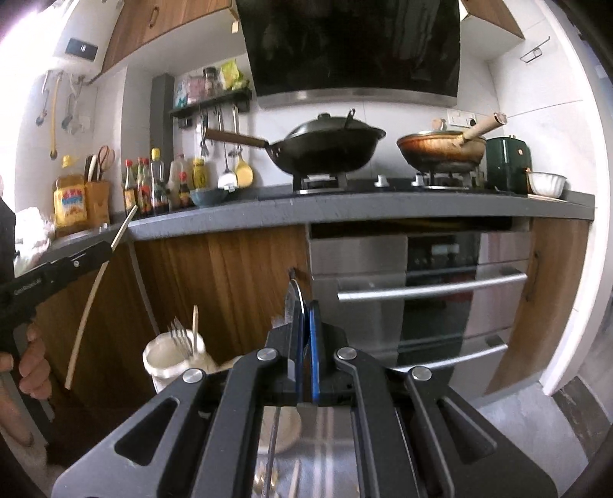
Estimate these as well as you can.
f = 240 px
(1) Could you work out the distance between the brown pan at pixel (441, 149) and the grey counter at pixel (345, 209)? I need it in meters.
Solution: ~0.405 meters
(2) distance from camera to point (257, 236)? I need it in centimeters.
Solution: Maybe 47.9 centimeters.
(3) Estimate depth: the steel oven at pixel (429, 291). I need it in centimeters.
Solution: The camera is 42.7 centimeters from the steel oven at pixel (429, 291).
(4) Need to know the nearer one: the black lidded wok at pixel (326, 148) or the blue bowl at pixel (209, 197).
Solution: The black lidded wok, by the look of it.
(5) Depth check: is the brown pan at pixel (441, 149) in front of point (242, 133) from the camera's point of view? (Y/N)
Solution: Y
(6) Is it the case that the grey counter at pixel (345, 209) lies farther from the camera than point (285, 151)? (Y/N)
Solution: N
